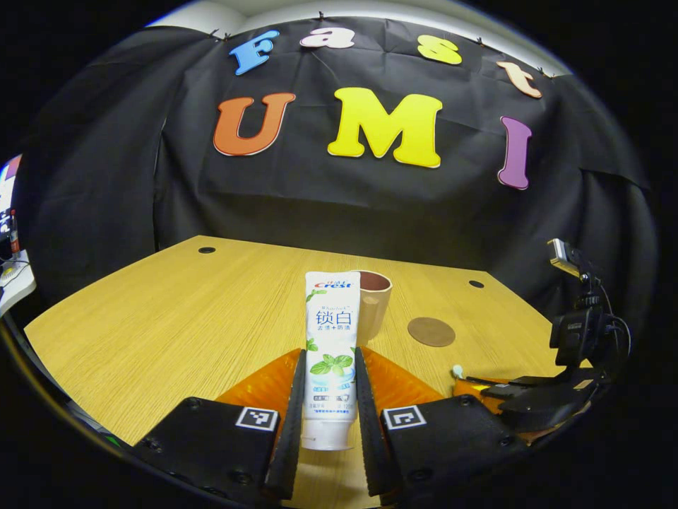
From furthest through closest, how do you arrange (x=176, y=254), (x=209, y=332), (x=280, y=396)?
(x=176, y=254) → (x=209, y=332) → (x=280, y=396)

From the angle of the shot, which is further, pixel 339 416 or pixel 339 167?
pixel 339 167

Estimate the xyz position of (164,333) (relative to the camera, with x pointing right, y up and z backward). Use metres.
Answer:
(-0.245, -0.125, -0.230)

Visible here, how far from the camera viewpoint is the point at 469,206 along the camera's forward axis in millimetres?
629

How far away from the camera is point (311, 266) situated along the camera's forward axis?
1.841 feet

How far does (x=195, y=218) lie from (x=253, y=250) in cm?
29.6

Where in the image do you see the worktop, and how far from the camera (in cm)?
[179,311], 28.7 cm

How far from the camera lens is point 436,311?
1.327 feet

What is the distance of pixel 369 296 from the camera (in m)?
0.27

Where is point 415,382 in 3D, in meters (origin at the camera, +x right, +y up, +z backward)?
(0.040, -0.074, -0.093)

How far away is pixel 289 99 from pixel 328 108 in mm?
143

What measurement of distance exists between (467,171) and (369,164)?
323 mm

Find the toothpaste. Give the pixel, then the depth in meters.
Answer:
(330, 353), 0.120 meters

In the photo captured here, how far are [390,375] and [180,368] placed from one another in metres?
0.24

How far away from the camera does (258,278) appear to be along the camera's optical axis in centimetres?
45.2

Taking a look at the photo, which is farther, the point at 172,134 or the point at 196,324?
the point at 172,134

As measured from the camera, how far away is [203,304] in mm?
323

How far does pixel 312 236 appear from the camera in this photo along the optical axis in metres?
0.69

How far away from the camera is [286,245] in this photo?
69.9 cm
